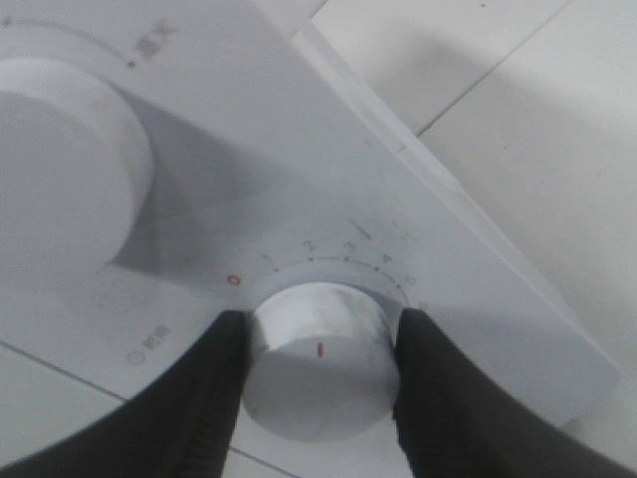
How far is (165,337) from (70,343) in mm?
22

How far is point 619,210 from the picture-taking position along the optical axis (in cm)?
21.6

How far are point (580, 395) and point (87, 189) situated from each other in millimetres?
146

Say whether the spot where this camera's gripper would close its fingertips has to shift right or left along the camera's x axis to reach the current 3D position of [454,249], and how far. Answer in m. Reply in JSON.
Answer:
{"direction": "right", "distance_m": 0.031}

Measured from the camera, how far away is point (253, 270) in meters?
0.109

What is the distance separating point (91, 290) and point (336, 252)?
5.4 centimetres

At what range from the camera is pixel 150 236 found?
0.103 meters

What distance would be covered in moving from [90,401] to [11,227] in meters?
0.060

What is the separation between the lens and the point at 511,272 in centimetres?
12.3

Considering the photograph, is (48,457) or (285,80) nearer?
(48,457)

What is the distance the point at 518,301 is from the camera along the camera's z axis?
0.127m

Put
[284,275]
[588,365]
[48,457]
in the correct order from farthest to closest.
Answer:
1. [588,365]
2. [284,275]
3. [48,457]

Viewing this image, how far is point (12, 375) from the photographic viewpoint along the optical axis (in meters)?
0.119

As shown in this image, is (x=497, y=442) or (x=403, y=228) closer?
(x=497, y=442)

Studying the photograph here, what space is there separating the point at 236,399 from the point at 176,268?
32 millimetres

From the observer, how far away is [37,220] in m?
0.084

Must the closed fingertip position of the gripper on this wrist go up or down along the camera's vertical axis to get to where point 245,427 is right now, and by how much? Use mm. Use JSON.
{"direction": "down", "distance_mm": 24}

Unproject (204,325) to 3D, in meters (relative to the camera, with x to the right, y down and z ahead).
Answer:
(-0.026, 0.024, 0.116)

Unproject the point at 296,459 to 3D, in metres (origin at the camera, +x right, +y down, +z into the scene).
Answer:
(-0.006, 0.068, 0.142)

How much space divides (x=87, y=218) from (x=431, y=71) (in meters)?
0.396

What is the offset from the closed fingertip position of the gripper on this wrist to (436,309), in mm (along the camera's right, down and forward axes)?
(29, -9, 4)

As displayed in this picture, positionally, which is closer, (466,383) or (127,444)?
(127,444)

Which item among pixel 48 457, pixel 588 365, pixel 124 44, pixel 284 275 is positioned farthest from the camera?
pixel 588 365

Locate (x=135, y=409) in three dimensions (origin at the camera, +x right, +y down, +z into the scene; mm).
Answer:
(-27, 28, 74)

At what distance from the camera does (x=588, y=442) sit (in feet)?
0.560

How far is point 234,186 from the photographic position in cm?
10.0

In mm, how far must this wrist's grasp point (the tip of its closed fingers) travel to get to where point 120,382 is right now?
50
